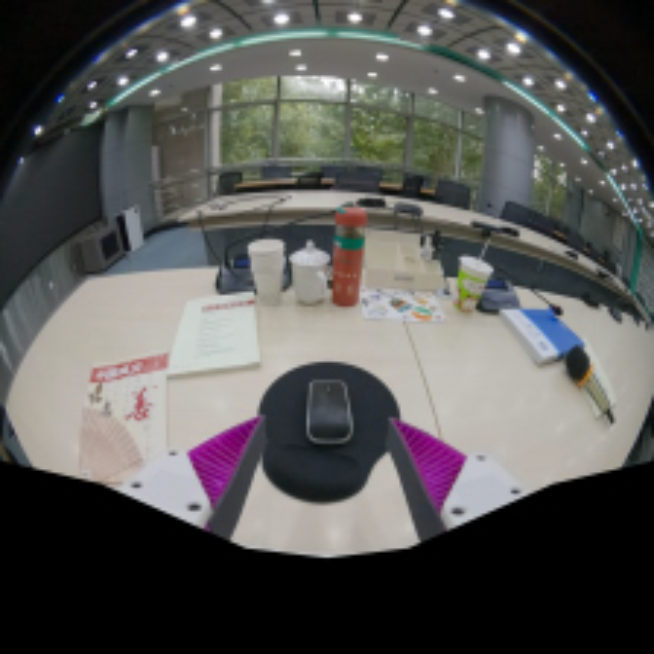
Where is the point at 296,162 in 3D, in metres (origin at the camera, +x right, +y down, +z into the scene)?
(-0.611, -3.225, 4.255)

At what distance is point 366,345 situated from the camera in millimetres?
494

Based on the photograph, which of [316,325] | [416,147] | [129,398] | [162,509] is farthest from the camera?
[416,147]

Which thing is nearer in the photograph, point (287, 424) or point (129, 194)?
point (287, 424)

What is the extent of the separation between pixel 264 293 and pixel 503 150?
14.558 ft

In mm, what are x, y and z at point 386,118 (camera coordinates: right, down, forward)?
(1199, -4195, 3738)

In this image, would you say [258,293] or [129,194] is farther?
[129,194]

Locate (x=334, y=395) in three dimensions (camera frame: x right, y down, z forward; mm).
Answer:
(10, 103, 369)

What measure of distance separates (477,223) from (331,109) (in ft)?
13.675

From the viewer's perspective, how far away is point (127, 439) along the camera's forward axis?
0.910 ft

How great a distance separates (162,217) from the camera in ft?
14.115

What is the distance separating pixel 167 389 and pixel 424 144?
590.0 cm

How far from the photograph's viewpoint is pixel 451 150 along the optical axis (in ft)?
13.461

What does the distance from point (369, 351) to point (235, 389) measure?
0.254 meters

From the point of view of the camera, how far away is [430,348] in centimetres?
49.0

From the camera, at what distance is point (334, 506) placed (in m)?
0.253

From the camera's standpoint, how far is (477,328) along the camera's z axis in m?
0.554

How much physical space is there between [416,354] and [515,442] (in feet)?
0.867

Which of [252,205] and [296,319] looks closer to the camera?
[296,319]

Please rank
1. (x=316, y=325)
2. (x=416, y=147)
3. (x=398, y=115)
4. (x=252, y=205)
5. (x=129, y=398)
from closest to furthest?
1. (x=129, y=398)
2. (x=316, y=325)
3. (x=252, y=205)
4. (x=398, y=115)
5. (x=416, y=147)

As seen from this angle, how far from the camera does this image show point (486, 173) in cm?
306.1

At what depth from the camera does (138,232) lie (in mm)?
3183

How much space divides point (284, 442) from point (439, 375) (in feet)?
0.970
